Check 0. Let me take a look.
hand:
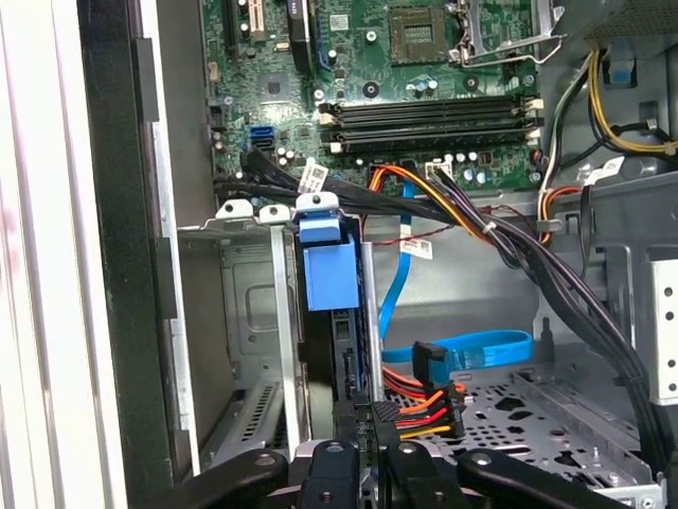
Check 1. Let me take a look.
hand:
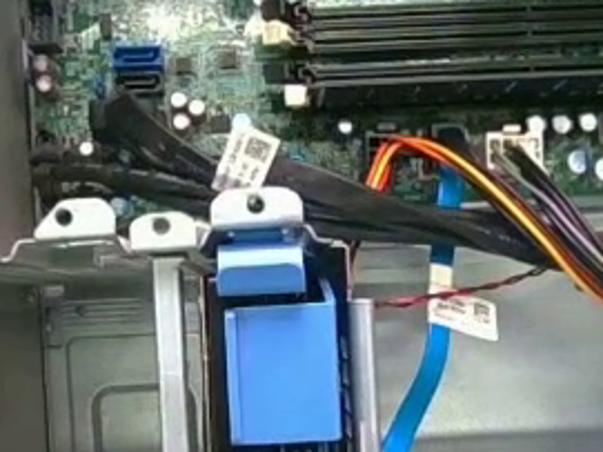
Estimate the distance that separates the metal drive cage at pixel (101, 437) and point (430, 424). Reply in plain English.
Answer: Straight line: 0.122 metres.
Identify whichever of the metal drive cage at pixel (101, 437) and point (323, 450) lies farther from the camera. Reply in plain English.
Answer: That's the metal drive cage at pixel (101, 437).
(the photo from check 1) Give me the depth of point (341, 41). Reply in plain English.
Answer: Approximately 0.310 metres.
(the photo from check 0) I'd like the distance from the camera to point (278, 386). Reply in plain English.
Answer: Depth: 0.311 metres.
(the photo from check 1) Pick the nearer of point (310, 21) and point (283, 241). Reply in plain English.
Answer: Point (283, 241) is in front.
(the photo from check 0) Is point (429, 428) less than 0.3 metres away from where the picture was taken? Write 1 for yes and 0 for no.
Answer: 1
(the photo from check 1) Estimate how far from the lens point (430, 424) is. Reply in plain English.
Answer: The camera is 0.324 metres from point (430, 424).
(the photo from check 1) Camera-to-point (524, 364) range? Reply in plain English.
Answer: Around 0.328 metres.
